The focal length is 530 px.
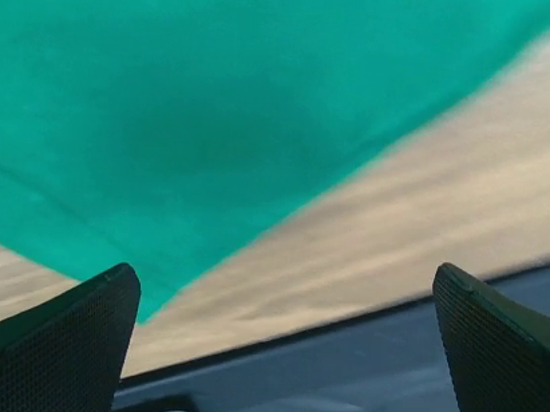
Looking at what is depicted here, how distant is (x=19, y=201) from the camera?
170mm

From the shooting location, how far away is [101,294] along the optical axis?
0.127 metres

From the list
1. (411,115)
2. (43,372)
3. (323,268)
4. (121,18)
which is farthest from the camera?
(323,268)

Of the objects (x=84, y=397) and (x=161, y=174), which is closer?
(x=84, y=397)

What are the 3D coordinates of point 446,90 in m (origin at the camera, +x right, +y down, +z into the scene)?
(0.055, -0.037, 0.165)

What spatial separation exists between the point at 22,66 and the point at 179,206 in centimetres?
6.3

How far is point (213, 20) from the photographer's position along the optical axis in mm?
145

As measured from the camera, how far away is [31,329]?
10.0 cm

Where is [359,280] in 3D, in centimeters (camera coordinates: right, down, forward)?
(3.6, 3.1, 21.9)

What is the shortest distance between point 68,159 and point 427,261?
0.143 meters

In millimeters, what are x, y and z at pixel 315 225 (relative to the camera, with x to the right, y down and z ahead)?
(15, 7, 197)

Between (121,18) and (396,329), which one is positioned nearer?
(121,18)

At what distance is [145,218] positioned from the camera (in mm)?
181

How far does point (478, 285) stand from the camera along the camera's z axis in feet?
0.400

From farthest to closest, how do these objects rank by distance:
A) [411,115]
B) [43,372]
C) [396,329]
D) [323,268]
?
[396,329], [323,268], [411,115], [43,372]

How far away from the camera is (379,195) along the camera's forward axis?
7.57 inches

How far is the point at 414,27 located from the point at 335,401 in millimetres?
194

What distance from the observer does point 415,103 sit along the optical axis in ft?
0.546

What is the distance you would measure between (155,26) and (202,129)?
3.4cm

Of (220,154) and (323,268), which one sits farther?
(323,268)

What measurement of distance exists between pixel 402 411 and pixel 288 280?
12.7 centimetres

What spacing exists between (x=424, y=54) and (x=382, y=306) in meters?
0.118

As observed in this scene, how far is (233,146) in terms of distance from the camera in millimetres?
169
